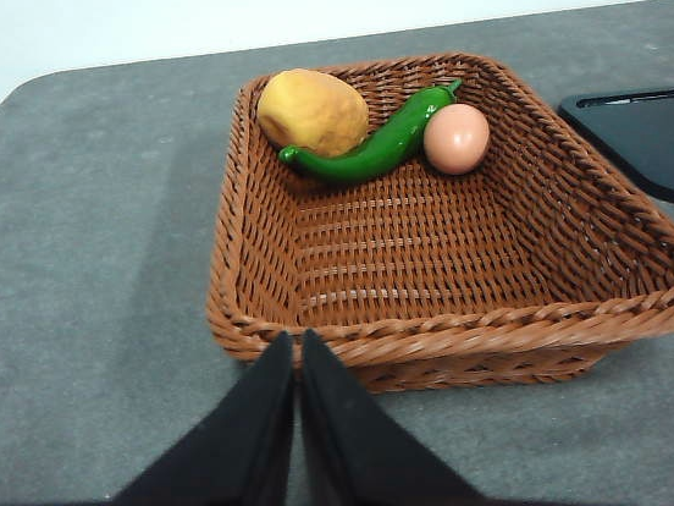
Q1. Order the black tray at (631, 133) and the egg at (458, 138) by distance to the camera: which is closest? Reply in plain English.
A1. Of the black tray at (631, 133) and the egg at (458, 138), the shallower in depth is the egg.

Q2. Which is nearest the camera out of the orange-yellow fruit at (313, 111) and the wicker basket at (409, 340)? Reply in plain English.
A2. Looking at the orange-yellow fruit at (313, 111) and the wicker basket at (409, 340), what sits nearer the lens is the wicker basket.

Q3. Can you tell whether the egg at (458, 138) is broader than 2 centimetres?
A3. Yes.

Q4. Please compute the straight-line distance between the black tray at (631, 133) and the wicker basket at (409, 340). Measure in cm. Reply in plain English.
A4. The distance separating the black tray at (631, 133) and the wicker basket at (409, 340) is roughly 32.9 centimetres.

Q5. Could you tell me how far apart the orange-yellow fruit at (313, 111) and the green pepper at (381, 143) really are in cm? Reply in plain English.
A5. A string stretched from the orange-yellow fruit at (313, 111) to the green pepper at (381, 143) would measure 6.0 centimetres.

